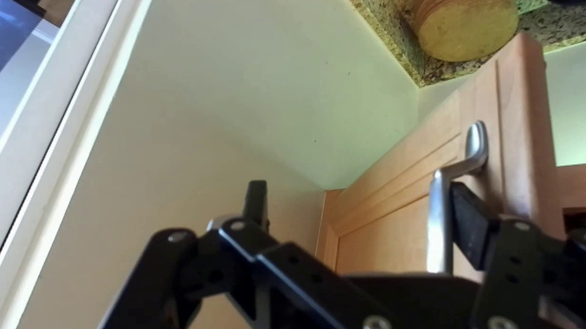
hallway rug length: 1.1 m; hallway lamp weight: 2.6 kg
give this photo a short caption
robot gripper at a kitchen cabinet
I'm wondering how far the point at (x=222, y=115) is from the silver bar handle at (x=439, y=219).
Looks like 29.7 cm.
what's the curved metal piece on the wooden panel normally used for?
pulling it open
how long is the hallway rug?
the hallway rug is 1.1 m long.
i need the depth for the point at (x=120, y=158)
Estimated at 31.1 cm.
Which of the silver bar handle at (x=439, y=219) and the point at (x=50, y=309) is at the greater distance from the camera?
the point at (x=50, y=309)
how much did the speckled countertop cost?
can't tell from the photo
